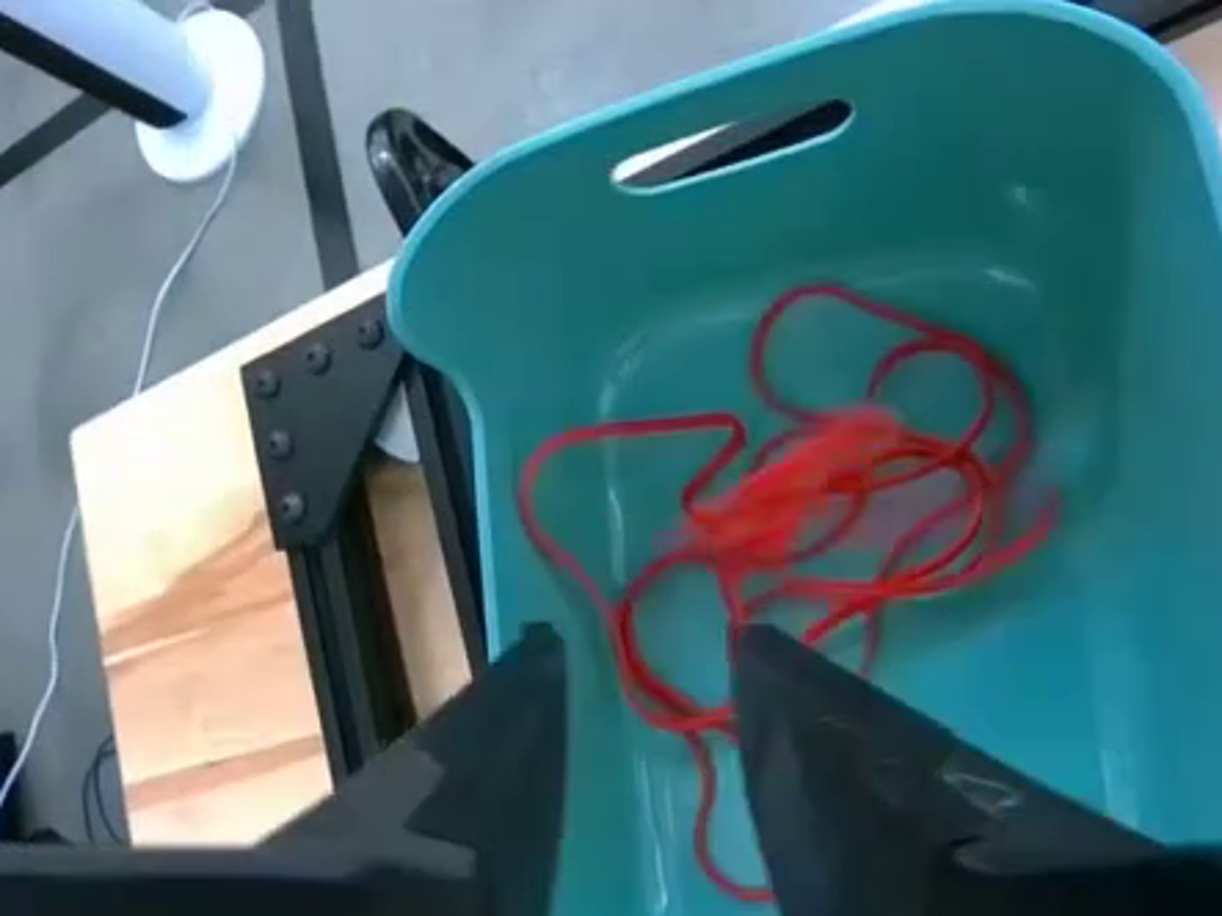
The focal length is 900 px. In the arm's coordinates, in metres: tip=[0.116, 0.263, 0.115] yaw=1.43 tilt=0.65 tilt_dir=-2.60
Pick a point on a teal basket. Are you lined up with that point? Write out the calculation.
Teal basket: at (1013, 202)
Where the gripper would land if lowered straight down: (830, 645)
Offset right in the image ~ 0.047 m
Offset up in the image ~ 0.089 m
Image right, in the arm's axes = (cos(yaw), sin(yaw)) = (cos(1.43), sin(1.43)) = (0.140, 0.990)
Image up, in the arm's axes = (-sin(yaw), cos(yaw)) = (-0.990, 0.140)
Move = offset right * image right + offset up * image up = 0.047 * (0.140, 0.990) + 0.089 * (-0.990, 0.140) = (-0.082, 0.059) m
Goal = tip + move = (0.116, 0.263) + (-0.082, 0.059) = (0.034, 0.322) m
Distance to move = sqrt((-0.082)**2 + 0.059**2) = 0.101 m
Lined up (within 0.02 m)? 0.101 >= 0.02, so no
